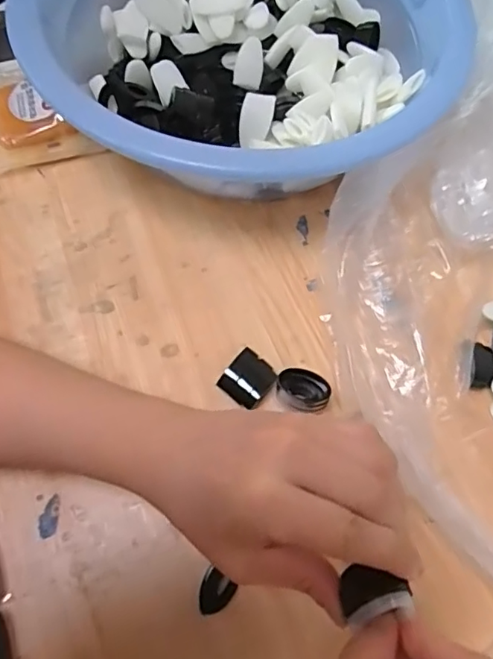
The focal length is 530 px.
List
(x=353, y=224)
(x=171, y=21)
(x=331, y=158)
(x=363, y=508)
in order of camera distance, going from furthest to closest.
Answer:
1. (x=171, y=21)
2. (x=353, y=224)
3. (x=331, y=158)
4. (x=363, y=508)

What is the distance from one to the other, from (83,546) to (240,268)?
209mm

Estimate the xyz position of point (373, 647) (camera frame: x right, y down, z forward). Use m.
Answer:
(0.050, 0.120, 0.223)

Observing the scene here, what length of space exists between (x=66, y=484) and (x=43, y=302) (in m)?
0.130

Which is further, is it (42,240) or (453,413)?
(42,240)

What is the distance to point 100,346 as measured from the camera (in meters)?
0.392

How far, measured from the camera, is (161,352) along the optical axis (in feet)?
1.282

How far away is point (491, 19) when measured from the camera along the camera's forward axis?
0.384 m

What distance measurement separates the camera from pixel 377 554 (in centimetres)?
22.8

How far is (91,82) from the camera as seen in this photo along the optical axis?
414mm

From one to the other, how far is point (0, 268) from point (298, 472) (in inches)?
11.63

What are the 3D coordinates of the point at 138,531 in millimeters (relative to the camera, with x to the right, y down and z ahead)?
(-63, 116, 343)

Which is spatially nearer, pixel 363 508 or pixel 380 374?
pixel 363 508

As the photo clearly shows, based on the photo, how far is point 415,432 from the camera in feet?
1.138

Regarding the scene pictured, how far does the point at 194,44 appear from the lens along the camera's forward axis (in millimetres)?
474

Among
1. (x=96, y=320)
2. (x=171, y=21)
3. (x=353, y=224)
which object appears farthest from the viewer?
(x=171, y=21)

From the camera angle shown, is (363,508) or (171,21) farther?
(171,21)

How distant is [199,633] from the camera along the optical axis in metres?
0.325

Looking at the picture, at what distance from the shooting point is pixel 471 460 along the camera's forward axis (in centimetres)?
35.9

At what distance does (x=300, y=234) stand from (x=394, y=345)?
12.1 centimetres

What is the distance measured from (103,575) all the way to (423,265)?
0.956 ft

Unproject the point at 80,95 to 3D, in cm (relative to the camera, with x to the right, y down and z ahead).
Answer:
(-10.6, -15.2, 33.1)

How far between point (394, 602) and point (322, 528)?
0.141 ft
